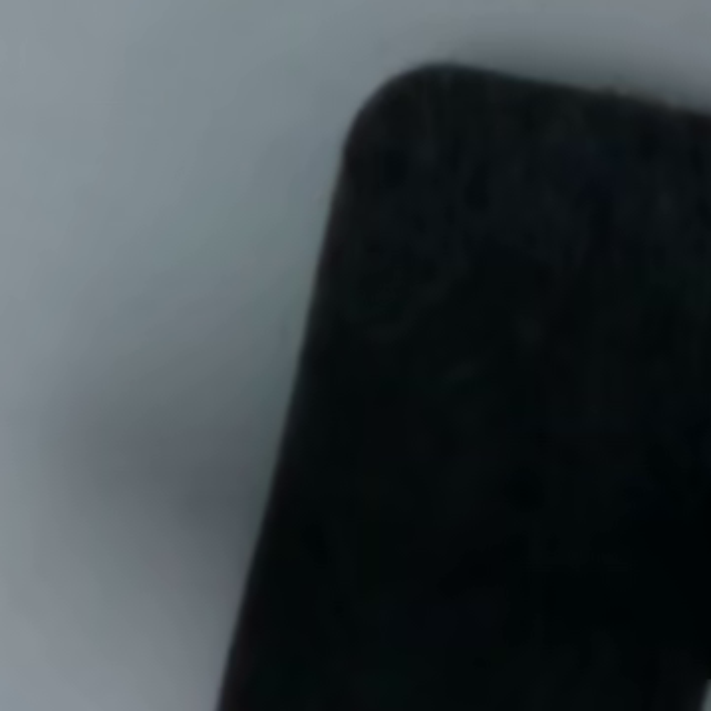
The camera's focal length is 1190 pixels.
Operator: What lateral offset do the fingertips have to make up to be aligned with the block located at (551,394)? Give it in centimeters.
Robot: right: 2.4
